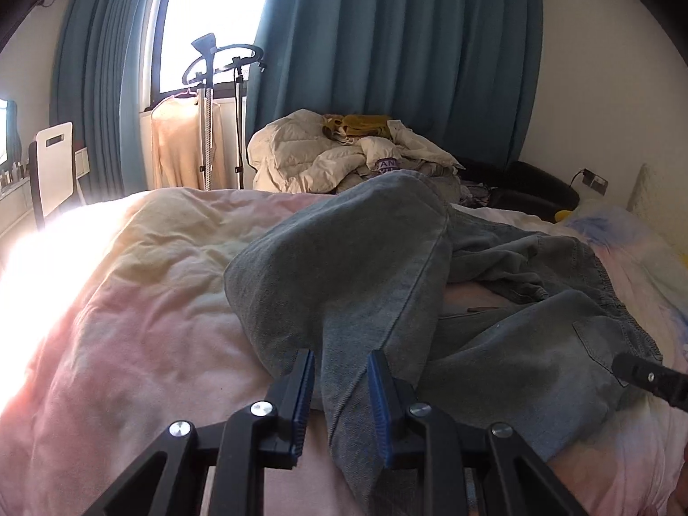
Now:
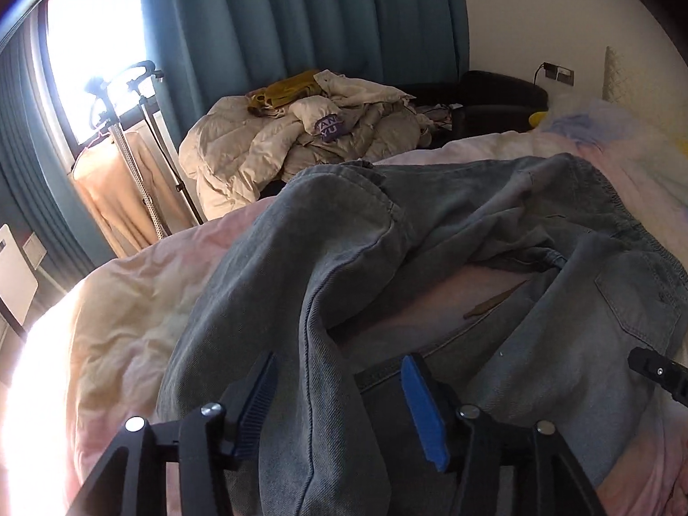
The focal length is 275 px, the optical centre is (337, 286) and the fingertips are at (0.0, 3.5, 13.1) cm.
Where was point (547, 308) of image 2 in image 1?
[531, 313]
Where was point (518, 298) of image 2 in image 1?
[507, 309]
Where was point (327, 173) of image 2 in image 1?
[409, 175]
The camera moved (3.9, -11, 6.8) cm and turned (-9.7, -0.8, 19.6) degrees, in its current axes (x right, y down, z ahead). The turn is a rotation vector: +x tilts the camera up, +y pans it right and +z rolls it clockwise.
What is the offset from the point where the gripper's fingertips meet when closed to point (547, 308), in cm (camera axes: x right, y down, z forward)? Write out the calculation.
Same point in image 1: (531, 313)
Lens distortion: too large to triangulate
Depth ≈ 19.5 cm
Right of the camera ≈ 19.0 cm
Down from the camera ≈ 2.0 cm
Offset = (right, down, depth) − fingertips = (19.0, 2.0, 19.5) − (0.0, 3.5, 13.1) = (19.0, -1.5, 6.4) cm
Would the fingertips close on that exact spot? no
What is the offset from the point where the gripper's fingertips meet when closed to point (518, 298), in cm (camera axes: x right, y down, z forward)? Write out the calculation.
Same point in image 1: (507, 309)
Lens distortion: too large to triangulate
Depth ≈ 21.5 cm
Right of the camera ≈ 16.8 cm
Down from the camera ≈ 1.0 cm
Offset = (right, down, depth) − fingertips = (16.8, 1.0, 21.5) − (0.0, 3.5, 13.1) = (16.8, -2.5, 8.4) cm
Would the fingertips close on that exact spot? no
